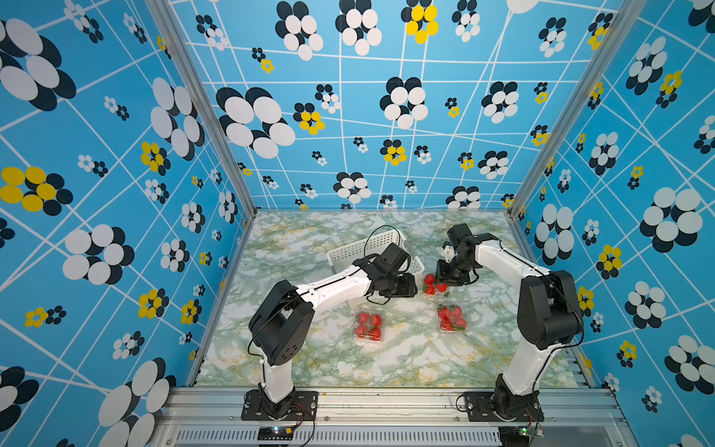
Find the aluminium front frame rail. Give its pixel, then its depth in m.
(608, 416), 0.739 m
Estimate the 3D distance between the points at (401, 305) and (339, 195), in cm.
55.1
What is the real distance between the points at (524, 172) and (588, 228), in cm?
35.2
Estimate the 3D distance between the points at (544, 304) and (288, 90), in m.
0.901
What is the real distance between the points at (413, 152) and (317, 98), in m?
0.397
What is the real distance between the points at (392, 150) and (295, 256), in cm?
55.4
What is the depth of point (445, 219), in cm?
120.0
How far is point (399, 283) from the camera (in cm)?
77.0
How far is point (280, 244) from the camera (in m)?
1.115
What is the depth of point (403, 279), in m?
0.787
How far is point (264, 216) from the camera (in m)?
1.214
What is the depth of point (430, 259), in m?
1.059
